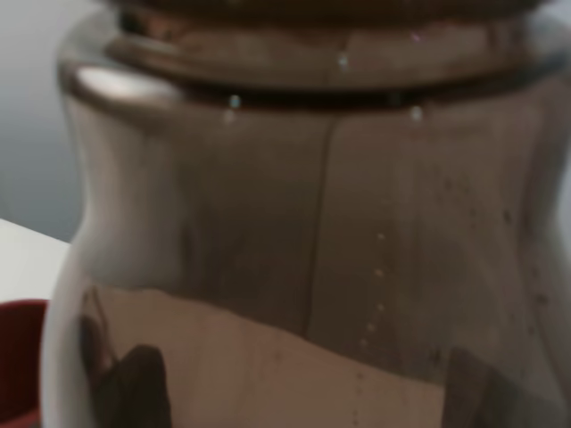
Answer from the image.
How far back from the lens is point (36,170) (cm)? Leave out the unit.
61.9

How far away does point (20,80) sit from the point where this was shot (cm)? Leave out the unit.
55.4

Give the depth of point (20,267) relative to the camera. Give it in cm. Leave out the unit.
45.2

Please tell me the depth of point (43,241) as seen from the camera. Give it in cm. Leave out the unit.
48.2

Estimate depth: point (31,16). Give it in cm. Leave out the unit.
50.4

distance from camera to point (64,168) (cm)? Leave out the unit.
59.7

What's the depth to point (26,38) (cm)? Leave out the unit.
52.1

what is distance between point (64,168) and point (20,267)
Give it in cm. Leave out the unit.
17.4

